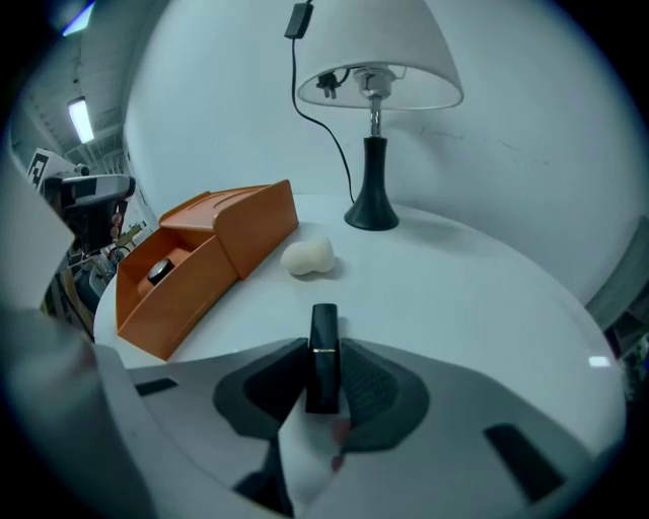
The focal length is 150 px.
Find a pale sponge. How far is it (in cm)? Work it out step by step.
Pixel: (307, 254)
Endpoints: (280, 261), (333, 252)
Size in pixels = sqrt((333 - 280)^2 + (261 - 252)^2) = 54 px
Actual size: about 5.8 cm
Distance from the camera = focal length * actual size / size in pixels = 150 * 5.8 / 54 = 16.1 cm
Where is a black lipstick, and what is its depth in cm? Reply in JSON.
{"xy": [321, 351], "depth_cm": 10.1}
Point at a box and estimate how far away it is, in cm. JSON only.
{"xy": [192, 263], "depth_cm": 11.4}
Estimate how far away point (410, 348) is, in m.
0.10
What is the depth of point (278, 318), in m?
0.13
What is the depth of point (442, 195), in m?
0.27
